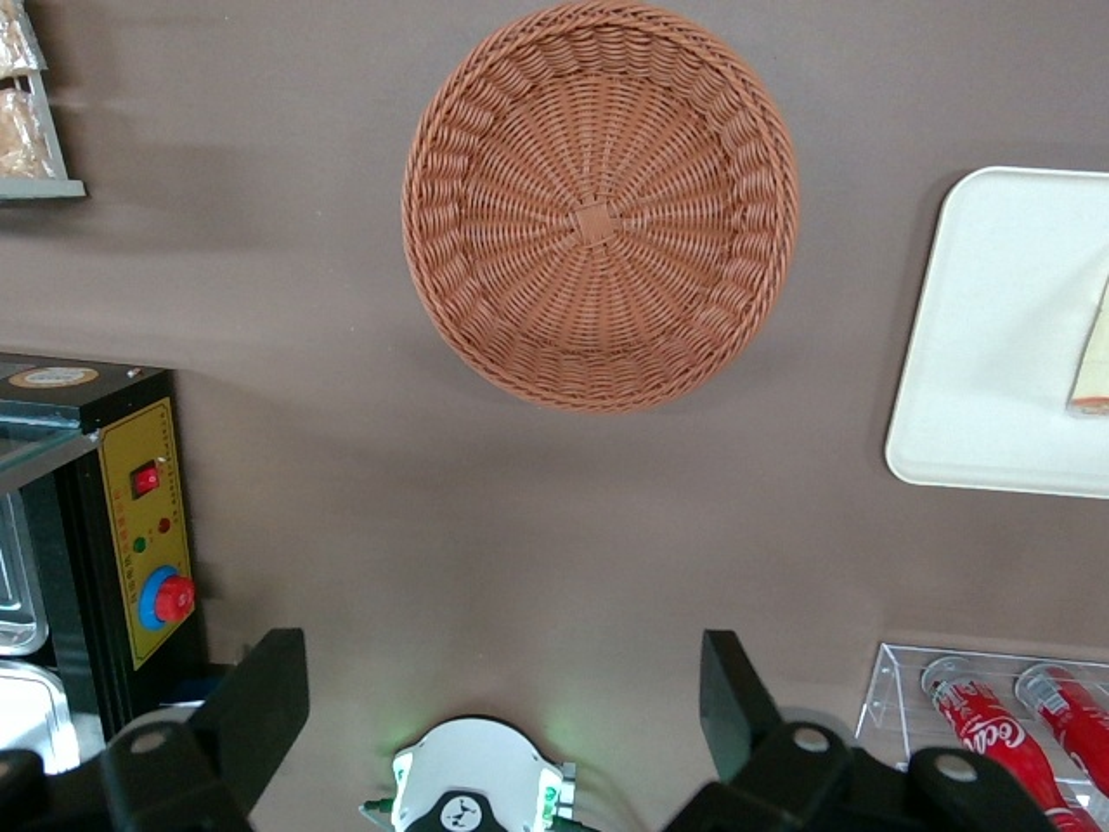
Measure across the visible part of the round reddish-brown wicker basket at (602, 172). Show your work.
Actual size ~ 28.8 cm
Edge pixels: (404, 206), (796, 206)
Size in pixels = 796 - 404 = 392 px
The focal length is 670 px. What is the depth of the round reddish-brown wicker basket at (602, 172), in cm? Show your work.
Depth = focal length * actual size / size in pixels = 670 * 28.8 / 392 = 49.2 cm
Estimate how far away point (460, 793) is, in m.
0.63
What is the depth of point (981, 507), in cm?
60.9
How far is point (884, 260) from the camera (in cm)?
54.2
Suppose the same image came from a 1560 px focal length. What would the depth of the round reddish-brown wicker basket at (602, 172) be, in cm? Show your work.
Depth = focal length * actual size / size in pixels = 1560 * 28.8 / 392 = 114.6 cm
